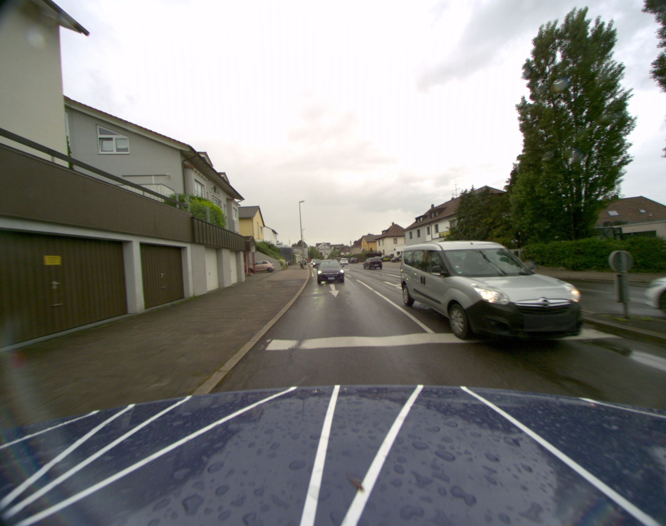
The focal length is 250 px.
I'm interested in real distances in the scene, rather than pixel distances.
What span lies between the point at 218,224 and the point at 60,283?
9923mm

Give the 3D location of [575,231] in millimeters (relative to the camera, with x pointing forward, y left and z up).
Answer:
(15327, -15417, 2023)

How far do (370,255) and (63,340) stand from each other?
6218 centimetres

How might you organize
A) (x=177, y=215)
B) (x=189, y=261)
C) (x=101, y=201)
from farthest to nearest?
(x=189, y=261), (x=177, y=215), (x=101, y=201)

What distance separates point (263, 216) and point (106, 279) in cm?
4450

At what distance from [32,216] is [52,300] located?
5.93 feet

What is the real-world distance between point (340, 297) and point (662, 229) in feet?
95.0

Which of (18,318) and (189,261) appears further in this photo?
(189,261)

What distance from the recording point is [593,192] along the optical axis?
14059 mm

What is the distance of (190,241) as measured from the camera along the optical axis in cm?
1050

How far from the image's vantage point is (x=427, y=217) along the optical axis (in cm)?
4670

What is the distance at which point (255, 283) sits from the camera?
1749cm

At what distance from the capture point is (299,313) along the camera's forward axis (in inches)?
302

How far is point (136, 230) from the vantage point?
7.49 metres

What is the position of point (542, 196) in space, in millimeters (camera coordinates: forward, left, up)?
(14457, -12562, 3989)

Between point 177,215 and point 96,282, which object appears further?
point 177,215

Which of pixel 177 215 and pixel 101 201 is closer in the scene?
pixel 101 201

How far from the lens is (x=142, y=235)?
305 inches

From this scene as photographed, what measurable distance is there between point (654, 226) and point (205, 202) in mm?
36111

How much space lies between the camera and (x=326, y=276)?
15397 millimetres

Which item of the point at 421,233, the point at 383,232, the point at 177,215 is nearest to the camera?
the point at 177,215

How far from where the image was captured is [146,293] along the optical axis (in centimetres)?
826

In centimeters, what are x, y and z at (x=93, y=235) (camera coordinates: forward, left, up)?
(617, 590, 67)
